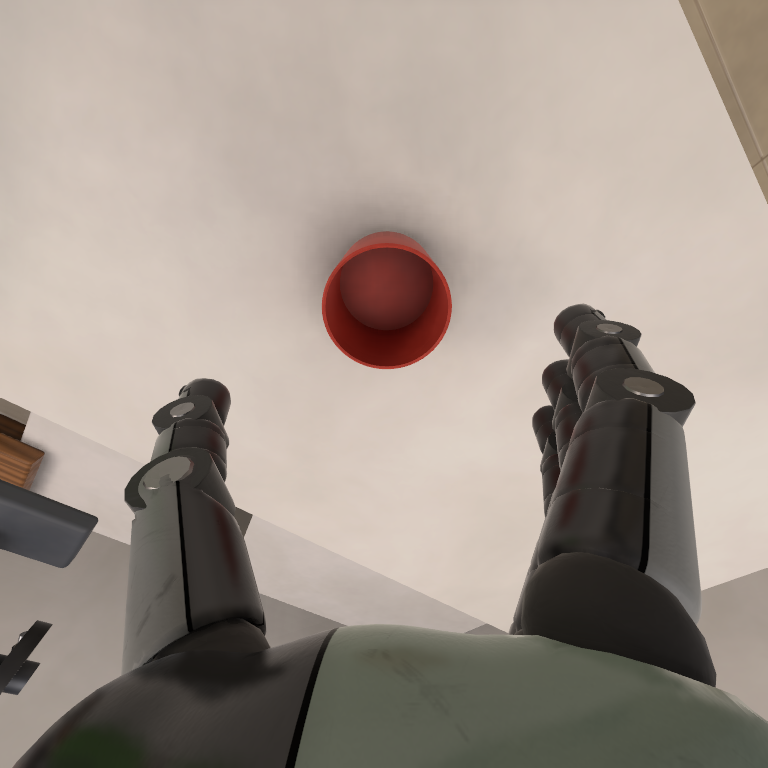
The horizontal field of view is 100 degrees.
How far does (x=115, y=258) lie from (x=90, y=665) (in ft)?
5.325

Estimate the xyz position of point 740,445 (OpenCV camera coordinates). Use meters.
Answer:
(0.432, 0.075, 0.386)

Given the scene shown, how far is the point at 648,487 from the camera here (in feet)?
0.154

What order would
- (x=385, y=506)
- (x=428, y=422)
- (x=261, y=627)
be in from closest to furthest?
(x=261, y=627)
(x=428, y=422)
(x=385, y=506)

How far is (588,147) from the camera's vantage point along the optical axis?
0.760 feet

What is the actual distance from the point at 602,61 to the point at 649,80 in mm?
36

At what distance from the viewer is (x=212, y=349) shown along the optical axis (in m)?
0.321

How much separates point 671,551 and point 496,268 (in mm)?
274

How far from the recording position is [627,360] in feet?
0.258

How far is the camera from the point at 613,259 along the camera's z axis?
0.895 ft

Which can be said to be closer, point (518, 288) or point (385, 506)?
point (518, 288)

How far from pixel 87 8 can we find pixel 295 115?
131mm

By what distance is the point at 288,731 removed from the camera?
0.026m

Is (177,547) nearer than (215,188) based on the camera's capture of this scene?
Yes

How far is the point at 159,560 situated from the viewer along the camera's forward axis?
6.4 cm

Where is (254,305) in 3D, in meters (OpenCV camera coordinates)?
(-0.120, -0.073, 0.296)

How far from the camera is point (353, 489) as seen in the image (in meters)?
0.432

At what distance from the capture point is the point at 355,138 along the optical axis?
0.753 ft

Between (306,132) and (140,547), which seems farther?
(306,132)

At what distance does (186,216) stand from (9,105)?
4.78 inches

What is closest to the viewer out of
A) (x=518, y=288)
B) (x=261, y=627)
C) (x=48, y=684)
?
(x=261, y=627)

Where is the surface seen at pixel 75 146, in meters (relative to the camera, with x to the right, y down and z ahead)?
(-0.226, -0.174, 0.233)

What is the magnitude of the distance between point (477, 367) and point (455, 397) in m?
0.042
